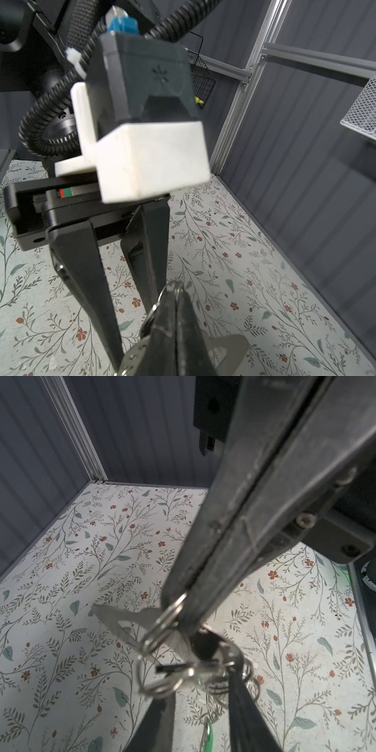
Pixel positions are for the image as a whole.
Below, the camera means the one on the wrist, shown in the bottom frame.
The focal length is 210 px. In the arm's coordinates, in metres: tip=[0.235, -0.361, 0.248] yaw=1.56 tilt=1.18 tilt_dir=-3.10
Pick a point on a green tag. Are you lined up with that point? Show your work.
Green tag: pixel (209, 732)
Spot straight below the gripper: (199, 687)
Error right in the picture ≈ -0.015 m (measured parallel to the ground, though from here the point appears right of the landing spot)
Error up in the picture ≈ 0.002 m
Picture right, in the arm's axes = (cos(yaw), sin(yaw)) = (cos(1.56), sin(1.56)) = (0.011, 1.000)
Picture up, in the arm's axes = (-sin(yaw), cos(yaw)) = (-1.000, 0.011)
Move = error right * picture right + error up * picture up = -0.015 * (0.011, 1.000) + 0.002 * (-1.000, 0.011) = (-0.002, -0.015) m
Target = tip + move = (0.235, -0.361) + (-0.002, -0.015) = (0.233, -0.376) m
Distance to move = sqrt((-0.002)^2 + (-0.015)^2) = 0.015 m
Lined up (within 0.02 m)? 0.015 < 0.02, so yes
